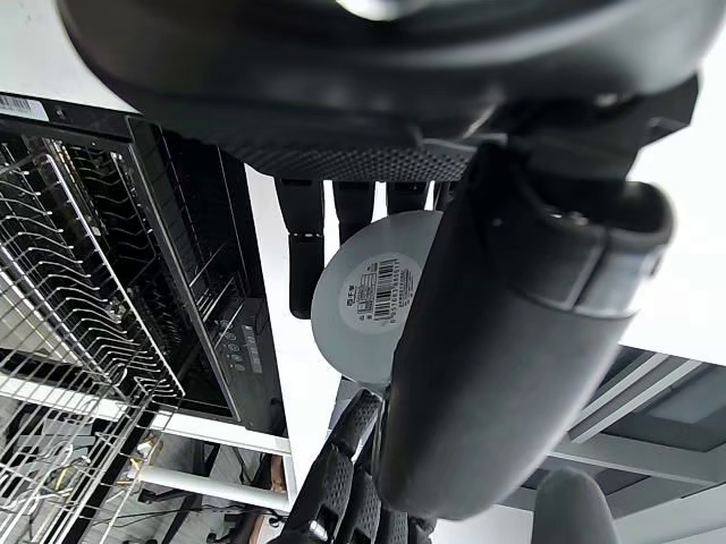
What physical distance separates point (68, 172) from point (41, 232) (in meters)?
0.097

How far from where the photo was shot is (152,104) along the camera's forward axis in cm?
4.6

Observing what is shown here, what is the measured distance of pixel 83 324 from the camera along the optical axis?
47.0 cm

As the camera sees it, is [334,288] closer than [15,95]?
Yes

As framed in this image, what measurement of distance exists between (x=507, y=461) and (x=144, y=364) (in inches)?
24.81

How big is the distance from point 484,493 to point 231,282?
1.257ft

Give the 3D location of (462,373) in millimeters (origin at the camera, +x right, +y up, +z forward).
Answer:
(12, -13, 52)

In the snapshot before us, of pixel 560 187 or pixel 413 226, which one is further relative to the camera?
pixel 413 226

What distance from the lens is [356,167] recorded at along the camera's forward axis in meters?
0.083

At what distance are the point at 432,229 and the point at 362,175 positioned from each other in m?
0.045

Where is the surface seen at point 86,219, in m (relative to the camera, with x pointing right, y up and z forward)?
(-0.311, 0.074, 0.355)

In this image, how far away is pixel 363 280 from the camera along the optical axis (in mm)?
126

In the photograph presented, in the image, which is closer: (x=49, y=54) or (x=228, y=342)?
(x=49, y=54)

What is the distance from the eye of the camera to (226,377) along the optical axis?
1.730ft

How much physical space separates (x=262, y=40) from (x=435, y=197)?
0.369ft

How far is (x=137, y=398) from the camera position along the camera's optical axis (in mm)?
592

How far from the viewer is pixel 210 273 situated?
385 mm

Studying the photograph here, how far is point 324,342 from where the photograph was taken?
0.411 ft

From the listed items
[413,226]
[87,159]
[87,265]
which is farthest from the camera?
[87,265]

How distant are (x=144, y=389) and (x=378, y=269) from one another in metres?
0.640

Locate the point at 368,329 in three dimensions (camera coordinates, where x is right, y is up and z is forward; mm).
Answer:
(-4, -14, 120)

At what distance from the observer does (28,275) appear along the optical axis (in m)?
0.397

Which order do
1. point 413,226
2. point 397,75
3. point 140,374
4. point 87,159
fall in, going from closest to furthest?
1. point 397,75
2. point 413,226
3. point 87,159
4. point 140,374
